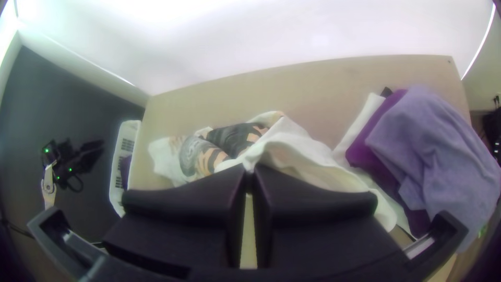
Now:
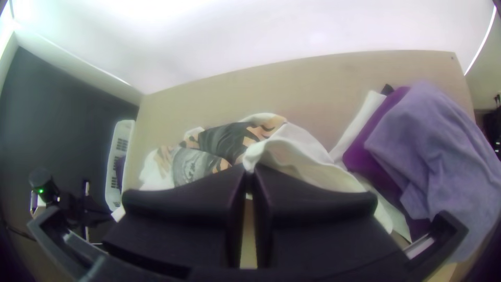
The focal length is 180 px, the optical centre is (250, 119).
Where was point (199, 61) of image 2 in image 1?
[205, 63]
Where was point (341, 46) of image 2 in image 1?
[343, 50]
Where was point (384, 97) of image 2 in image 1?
[384, 99]
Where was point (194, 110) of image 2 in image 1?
[202, 111]
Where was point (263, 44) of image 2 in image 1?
[269, 48]
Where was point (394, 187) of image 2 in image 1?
[392, 180]
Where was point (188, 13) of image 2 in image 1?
[196, 17]
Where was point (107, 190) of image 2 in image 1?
[111, 190]
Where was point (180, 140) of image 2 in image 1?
[189, 139]
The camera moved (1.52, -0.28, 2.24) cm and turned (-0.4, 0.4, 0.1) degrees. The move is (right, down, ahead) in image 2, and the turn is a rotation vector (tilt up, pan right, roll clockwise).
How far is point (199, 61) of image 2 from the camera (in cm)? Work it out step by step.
In image 1: (205, 63)
Lens distortion: small
With the camera's turn undone = (205, 63) rotated by (0.4, -0.4, -0.1) degrees = (203, 62)
Shift in x = 203 - 199 = 4 px, too small to triangulate
Depth by eye ≈ 66.7 cm
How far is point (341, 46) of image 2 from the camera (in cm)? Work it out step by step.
In image 1: (343, 50)
Lens distortion: too large to triangulate
Depth by eye ≈ 45.2 cm
